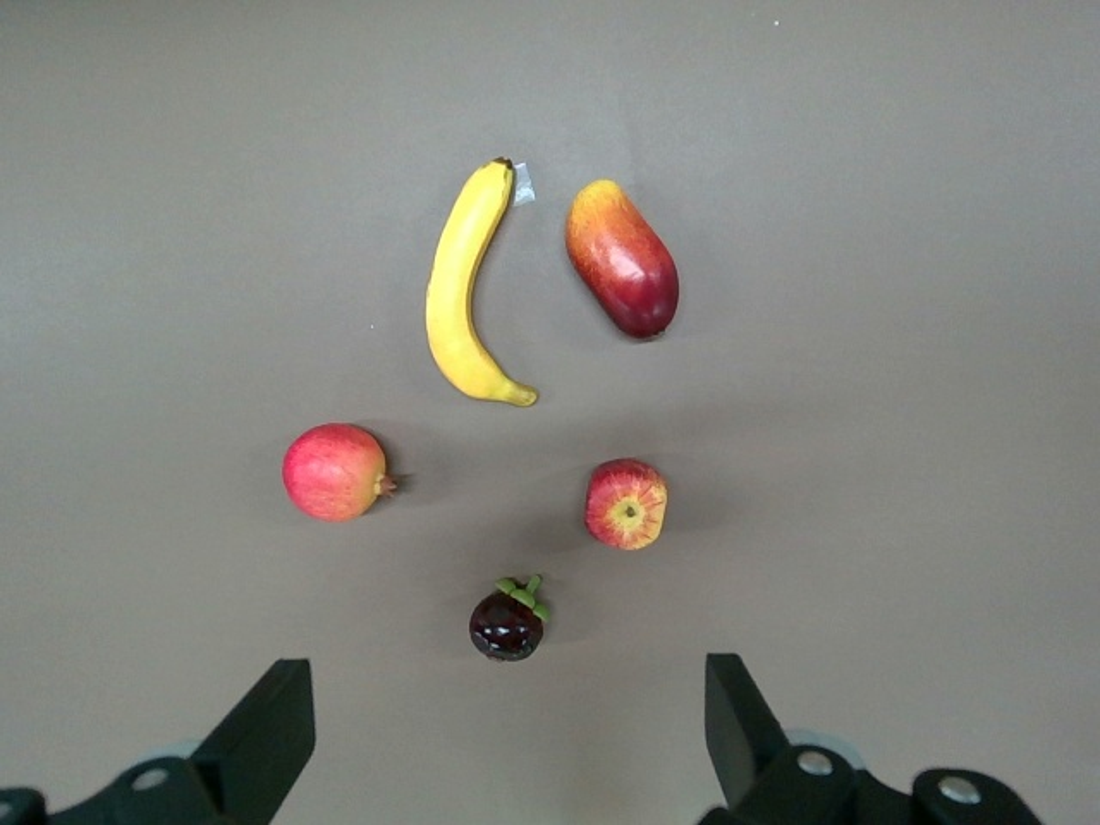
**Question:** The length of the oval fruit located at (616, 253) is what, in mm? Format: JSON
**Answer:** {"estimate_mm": 114}

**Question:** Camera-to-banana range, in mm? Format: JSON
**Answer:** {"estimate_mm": 511}

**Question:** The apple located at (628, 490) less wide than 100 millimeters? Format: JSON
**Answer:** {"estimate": true}

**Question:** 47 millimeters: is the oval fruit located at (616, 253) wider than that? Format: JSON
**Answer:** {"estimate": true}

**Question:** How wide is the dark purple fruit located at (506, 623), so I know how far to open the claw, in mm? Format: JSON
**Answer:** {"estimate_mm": 64}

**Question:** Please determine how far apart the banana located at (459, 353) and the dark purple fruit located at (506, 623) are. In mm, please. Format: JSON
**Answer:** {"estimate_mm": 220}

